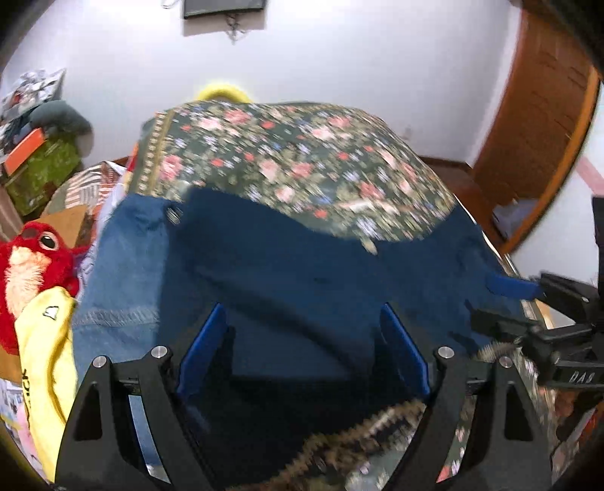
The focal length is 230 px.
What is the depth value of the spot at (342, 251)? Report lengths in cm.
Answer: The depth is 19 cm.
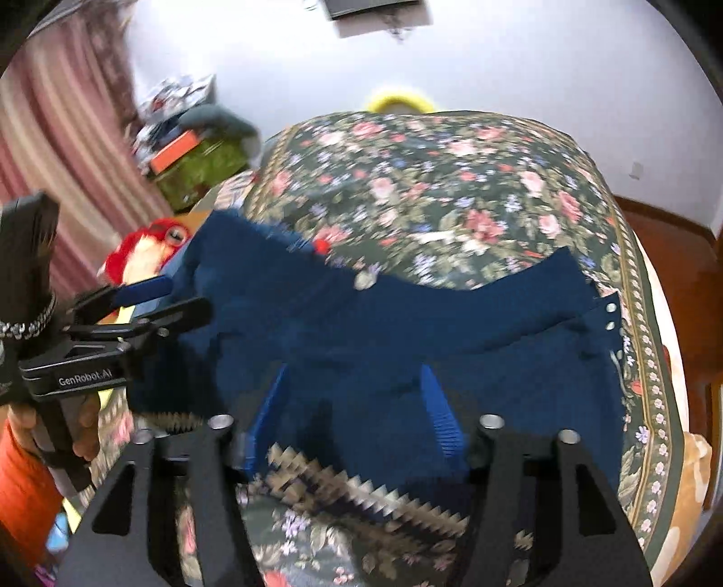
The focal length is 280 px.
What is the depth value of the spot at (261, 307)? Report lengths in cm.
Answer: The depth is 20 cm.
